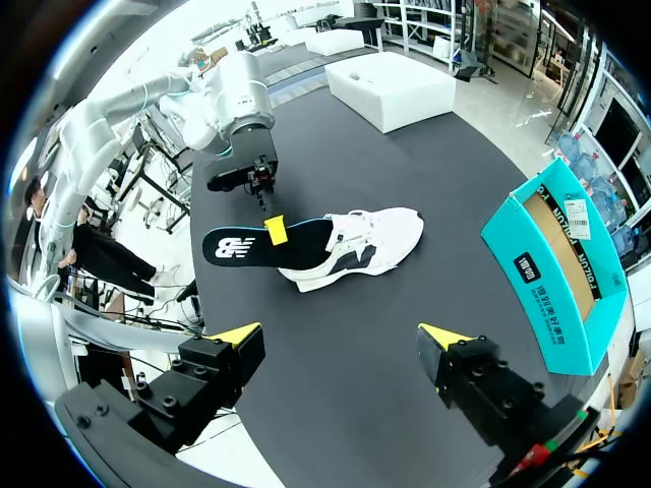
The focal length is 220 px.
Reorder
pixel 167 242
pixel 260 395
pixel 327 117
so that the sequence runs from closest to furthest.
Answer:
pixel 260 395 < pixel 327 117 < pixel 167 242

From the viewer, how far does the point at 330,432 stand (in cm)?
31.2

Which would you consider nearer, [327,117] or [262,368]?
[262,368]

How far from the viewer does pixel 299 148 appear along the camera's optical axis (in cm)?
59.8

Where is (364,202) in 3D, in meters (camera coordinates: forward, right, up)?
(0.483, 0.055, 0.109)

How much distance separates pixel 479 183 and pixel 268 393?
70.8cm

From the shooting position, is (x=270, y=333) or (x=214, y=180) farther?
(x=270, y=333)

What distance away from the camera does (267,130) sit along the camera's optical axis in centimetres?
27.5

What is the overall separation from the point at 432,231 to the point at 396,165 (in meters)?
0.204

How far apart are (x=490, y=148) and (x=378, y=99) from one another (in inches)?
14.69

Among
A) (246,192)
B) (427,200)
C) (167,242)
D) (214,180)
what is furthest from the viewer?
(167,242)

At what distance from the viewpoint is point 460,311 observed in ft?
1.177

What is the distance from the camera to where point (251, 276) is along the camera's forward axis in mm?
468

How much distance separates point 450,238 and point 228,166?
1.426ft

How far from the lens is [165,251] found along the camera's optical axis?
5.386 ft

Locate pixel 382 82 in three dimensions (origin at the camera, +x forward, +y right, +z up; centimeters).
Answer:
(45.7, 11.9, 47.1)

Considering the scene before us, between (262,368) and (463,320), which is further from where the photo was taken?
(262,368)

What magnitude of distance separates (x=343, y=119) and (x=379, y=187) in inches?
12.89

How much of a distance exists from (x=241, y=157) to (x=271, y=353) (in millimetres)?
374

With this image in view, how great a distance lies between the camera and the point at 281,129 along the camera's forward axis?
26.22 inches

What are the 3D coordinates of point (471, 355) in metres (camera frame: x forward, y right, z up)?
(0.062, 0.049, -0.040)

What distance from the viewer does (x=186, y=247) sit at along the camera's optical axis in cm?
157.0

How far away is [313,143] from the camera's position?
59.5 centimetres
